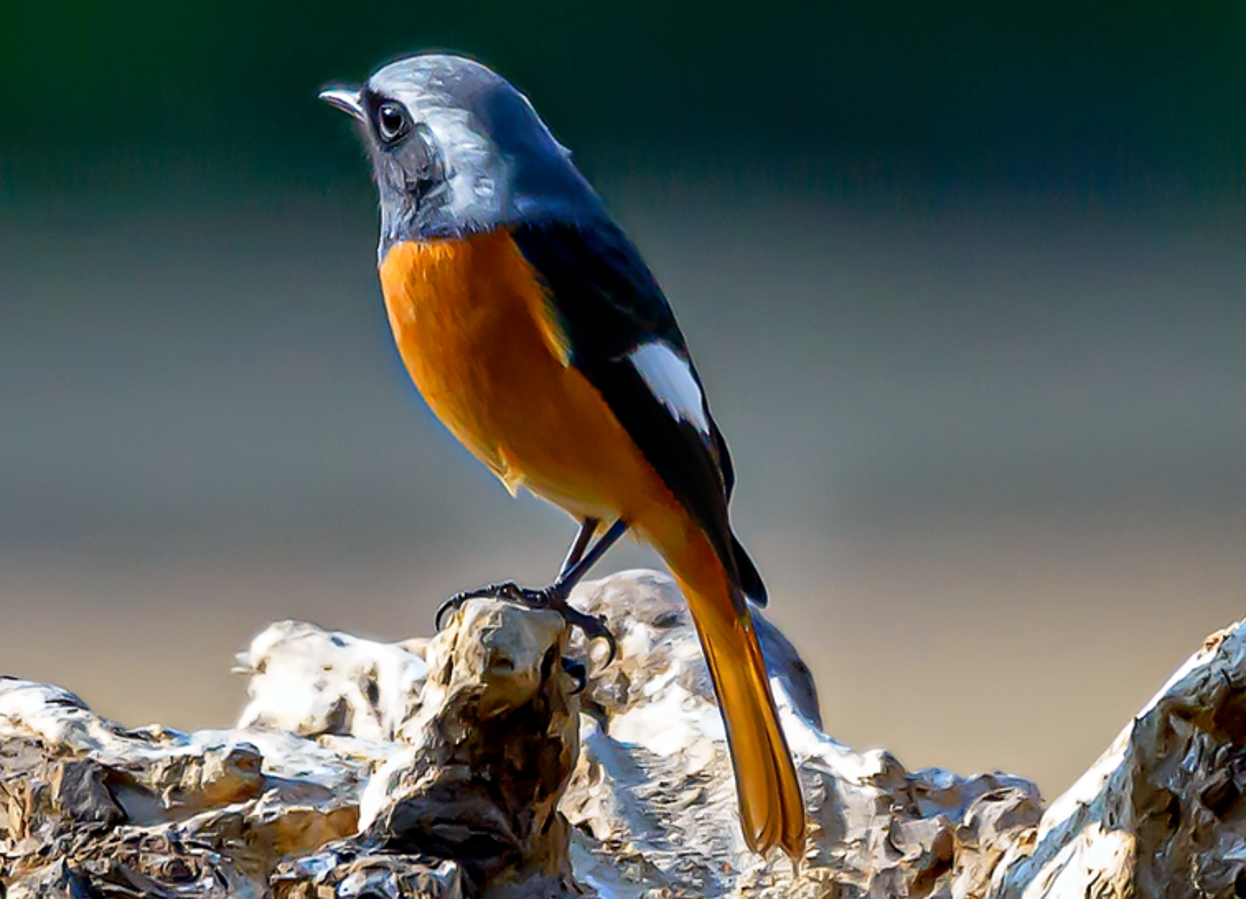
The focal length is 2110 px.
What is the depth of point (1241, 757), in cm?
28.2
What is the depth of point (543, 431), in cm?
32.9
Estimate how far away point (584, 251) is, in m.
0.33
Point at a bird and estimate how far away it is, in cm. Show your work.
Location: (564, 376)
Opposite edges: (399, 60), (801, 851)
Apparent size = sqrt((801 - 399)**2 + (851 - 60)**2) = 887 px
Real size ~ 14.0 cm
Depth = focal length * real size / apparent size = 2110 * 14.0 / 887 = 33.3 cm
